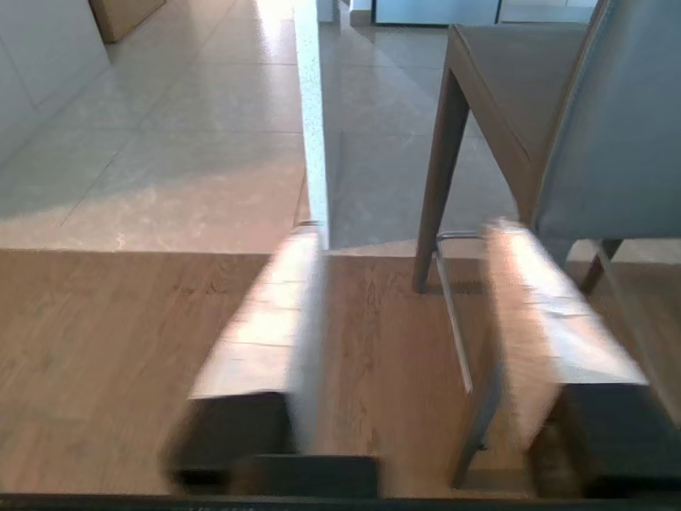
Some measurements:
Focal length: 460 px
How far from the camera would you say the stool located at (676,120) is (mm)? 296 millimetres
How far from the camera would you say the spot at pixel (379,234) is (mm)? 1171 millimetres
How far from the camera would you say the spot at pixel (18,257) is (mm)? 1122 millimetres
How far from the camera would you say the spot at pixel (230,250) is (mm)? 1130 millimetres
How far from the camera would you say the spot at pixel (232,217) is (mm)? 1226 millimetres
